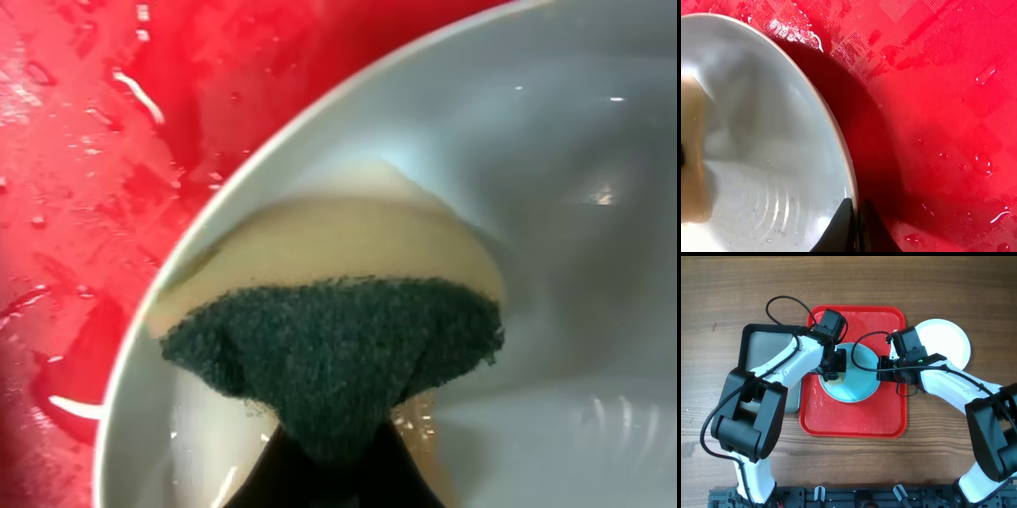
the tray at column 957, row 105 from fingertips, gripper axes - 38 millimeters right, then 43 millimeters up, then 8 millimeters forward
